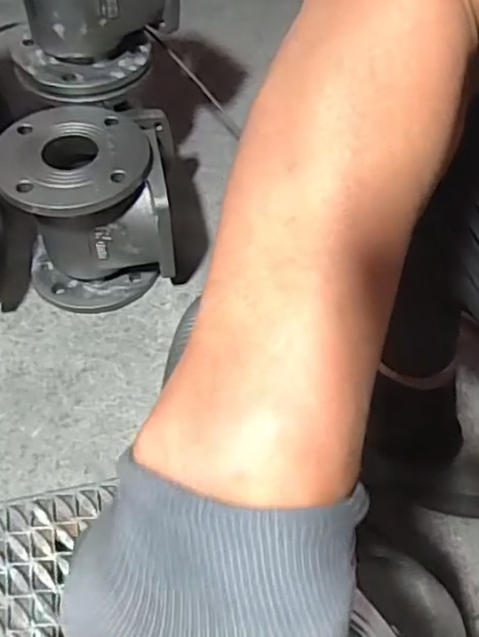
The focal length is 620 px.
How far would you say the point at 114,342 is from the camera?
78.8 cm

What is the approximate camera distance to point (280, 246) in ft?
0.644

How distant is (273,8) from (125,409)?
2.611 feet

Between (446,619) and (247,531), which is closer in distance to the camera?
(247,531)

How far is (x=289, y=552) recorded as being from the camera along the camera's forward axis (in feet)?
0.551

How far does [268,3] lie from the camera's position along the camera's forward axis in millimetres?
1102

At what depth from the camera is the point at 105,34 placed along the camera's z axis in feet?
2.365

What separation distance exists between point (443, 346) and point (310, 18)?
0.400 metres

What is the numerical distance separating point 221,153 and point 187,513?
0.866 metres

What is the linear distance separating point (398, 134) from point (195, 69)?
36.34 inches

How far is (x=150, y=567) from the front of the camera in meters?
0.178

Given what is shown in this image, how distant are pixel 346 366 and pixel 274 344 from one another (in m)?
0.022

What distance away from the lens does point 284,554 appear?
0.168 meters

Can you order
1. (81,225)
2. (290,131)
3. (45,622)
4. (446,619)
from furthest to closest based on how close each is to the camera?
(81,225) > (45,622) > (446,619) > (290,131)

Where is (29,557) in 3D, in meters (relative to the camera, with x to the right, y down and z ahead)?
(-0.152, 0.174, 0.463)

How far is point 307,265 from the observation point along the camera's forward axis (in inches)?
7.50

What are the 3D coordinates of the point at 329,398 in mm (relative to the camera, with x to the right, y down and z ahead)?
(26, 23, 177)

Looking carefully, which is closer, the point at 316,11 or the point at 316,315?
the point at 316,315

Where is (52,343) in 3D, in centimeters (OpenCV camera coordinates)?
(-23.3, 3.1, 78.4)

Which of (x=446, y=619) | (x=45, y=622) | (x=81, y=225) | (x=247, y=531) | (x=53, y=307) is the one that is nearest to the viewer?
(x=247, y=531)

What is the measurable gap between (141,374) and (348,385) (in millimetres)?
606

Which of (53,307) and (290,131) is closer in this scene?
(290,131)

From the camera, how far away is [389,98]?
0.204 meters
